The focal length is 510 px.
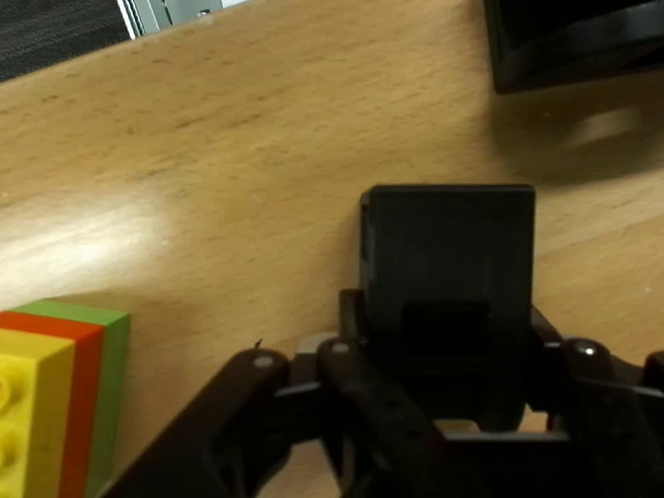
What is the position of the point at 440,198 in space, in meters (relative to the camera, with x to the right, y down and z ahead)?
(0.029, -0.014, 0.138)

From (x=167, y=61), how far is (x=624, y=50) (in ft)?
0.458

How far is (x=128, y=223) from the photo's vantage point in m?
0.178

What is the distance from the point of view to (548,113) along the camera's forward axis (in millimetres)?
175

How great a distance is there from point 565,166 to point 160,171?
0.141 meters

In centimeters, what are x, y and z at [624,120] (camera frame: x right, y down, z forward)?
(10.2, -4.5, 17.5)

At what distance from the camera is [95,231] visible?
0.584 ft

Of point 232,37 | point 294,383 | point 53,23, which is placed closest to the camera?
point 294,383

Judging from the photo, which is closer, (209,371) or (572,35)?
(572,35)

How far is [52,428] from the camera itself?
137mm

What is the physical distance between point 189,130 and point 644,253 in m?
0.166

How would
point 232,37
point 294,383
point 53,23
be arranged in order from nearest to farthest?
point 294,383 → point 232,37 → point 53,23

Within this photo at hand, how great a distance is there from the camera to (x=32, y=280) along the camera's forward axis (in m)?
0.179

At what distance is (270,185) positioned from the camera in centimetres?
17.7

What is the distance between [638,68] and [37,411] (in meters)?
0.204

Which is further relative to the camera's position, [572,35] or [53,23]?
[53,23]

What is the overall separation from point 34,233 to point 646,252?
0.706 feet

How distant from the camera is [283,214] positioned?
7.00 inches

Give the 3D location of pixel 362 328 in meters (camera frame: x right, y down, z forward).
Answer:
(0.009, 0.022, 0.140)

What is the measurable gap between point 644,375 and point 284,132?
0.128 meters

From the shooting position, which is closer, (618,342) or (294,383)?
(294,383)

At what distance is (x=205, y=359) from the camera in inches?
7.19

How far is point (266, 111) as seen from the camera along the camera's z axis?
17.5 cm
